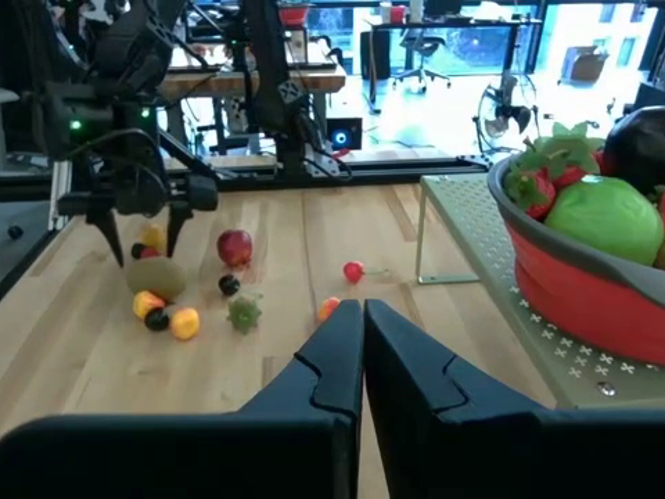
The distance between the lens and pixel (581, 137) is 27.2 cm.
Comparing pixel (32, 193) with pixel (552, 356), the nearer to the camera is pixel (552, 356).
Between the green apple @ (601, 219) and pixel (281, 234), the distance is 46.8 cm.
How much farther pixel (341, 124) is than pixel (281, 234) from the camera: 162.9 cm.
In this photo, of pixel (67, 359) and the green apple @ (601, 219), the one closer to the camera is the green apple @ (601, 219).
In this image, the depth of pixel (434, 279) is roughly 56.5 cm.
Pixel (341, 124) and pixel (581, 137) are 210.3 cm apart.
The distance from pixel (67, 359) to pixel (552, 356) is 43.9 cm.
